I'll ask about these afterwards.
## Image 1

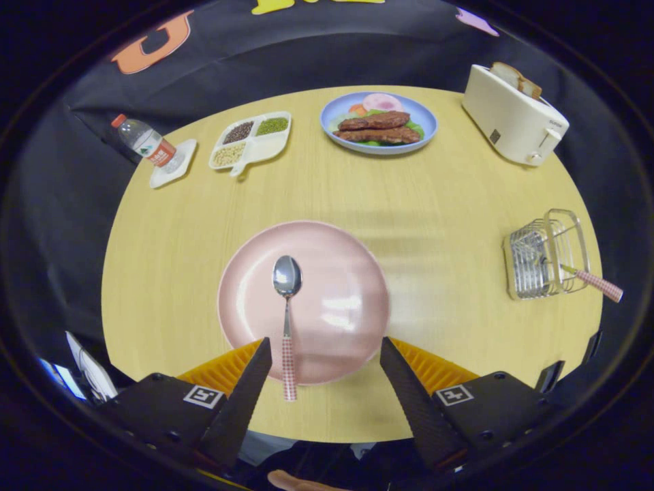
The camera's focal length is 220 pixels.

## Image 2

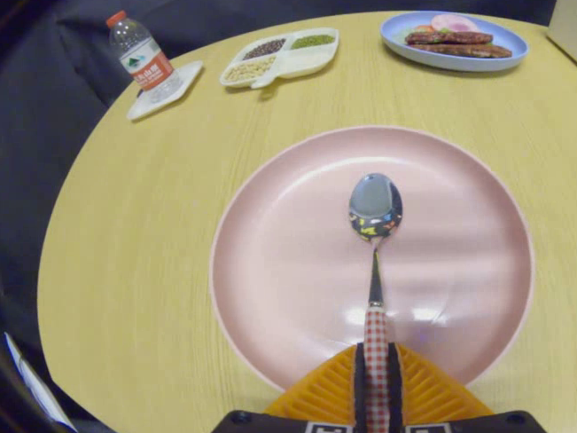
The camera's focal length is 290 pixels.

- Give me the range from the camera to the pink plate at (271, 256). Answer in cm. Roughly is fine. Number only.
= 20
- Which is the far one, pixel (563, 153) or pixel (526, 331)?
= pixel (563, 153)
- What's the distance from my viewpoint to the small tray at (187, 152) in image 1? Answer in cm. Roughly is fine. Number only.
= 38
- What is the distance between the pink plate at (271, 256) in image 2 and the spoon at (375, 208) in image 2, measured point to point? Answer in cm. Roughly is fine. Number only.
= 8
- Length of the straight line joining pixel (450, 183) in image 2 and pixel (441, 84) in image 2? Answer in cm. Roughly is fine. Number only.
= 17
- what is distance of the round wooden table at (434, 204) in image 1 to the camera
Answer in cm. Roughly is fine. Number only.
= 27
